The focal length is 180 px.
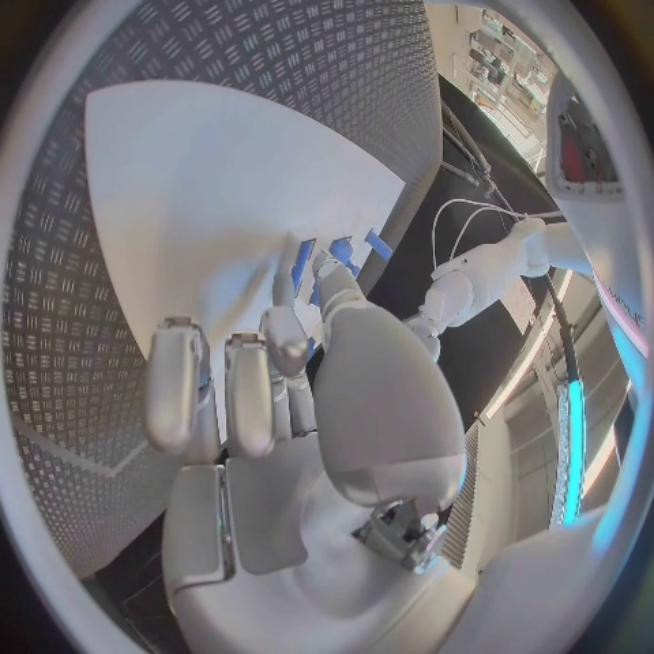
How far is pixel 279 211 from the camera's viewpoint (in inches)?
4.28

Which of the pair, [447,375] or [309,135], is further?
[447,375]

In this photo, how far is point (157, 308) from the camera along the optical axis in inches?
2.82

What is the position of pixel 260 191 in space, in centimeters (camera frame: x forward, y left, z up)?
(8.8, 3.3, 5.9)

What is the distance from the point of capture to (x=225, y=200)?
0.244 feet

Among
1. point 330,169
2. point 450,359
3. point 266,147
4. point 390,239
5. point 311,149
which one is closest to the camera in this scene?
point 266,147

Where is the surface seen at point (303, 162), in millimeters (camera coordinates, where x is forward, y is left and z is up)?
(97, 11, 81)

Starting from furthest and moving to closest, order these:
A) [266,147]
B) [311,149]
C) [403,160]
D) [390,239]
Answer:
[390,239]
[403,160]
[311,149]
[266,147]

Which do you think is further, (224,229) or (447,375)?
(447,375)

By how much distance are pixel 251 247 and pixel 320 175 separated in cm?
6.5

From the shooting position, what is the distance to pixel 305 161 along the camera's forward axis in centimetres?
9.8

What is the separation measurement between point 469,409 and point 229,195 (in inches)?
54.12

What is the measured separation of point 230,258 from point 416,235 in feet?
2.630

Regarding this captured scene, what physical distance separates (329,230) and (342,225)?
2.6 cm

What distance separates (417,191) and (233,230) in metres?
0.501

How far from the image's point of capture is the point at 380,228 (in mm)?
316

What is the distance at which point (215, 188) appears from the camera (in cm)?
6.6

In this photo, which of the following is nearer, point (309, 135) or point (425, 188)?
point (309, 135)

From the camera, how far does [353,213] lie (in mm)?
192

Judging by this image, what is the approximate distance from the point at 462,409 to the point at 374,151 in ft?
4.174

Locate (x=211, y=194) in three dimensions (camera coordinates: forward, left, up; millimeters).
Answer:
(66, 49, 48)

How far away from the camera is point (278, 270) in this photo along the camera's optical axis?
146mm

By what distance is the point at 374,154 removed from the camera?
0.498 feet
